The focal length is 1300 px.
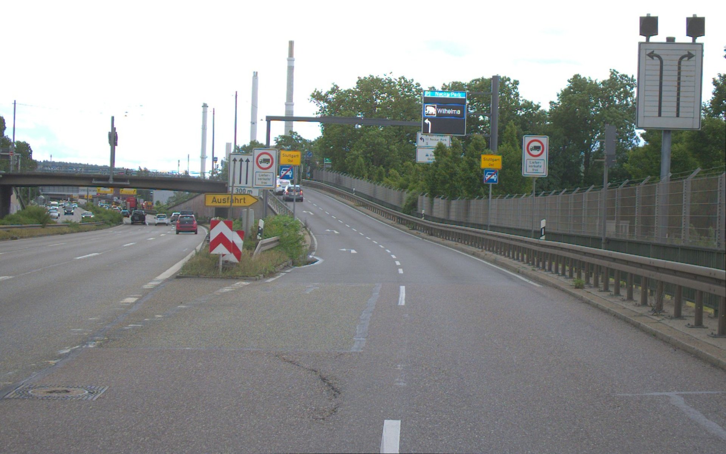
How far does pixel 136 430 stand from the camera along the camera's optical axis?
8.96 meters

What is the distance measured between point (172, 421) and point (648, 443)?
3333 mm

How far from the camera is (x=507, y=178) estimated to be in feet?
184

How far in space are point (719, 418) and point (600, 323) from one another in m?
8.84

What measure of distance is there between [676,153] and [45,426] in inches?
1113

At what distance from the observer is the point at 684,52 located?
25.2 metres

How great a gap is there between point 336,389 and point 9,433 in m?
3.32

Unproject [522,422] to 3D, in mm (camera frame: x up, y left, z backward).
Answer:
(-1472, -1196, -9603)

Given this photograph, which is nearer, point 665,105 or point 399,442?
point 399,442

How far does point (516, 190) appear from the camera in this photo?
5899 centimetres

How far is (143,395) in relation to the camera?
10573mm

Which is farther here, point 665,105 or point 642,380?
point 665,105

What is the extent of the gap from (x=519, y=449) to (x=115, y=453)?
8.51ft

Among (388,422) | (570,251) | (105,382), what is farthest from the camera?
(570,251)

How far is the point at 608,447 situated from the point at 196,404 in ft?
11.1

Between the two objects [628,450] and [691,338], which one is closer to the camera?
[628,450]

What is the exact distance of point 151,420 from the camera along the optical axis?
9.27 metres

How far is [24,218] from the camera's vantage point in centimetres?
7754

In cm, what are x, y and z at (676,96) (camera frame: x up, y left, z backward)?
(244, -614, -2521)

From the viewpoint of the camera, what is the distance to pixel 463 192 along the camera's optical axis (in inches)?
2916

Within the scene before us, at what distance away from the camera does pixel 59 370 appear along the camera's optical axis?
12.1m

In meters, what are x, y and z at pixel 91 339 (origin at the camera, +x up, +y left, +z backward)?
(-1.36, 3.15, -15.16)

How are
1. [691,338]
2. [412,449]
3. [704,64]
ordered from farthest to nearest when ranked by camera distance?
1. [704,64]
2. [691,338]
3. [412,449]
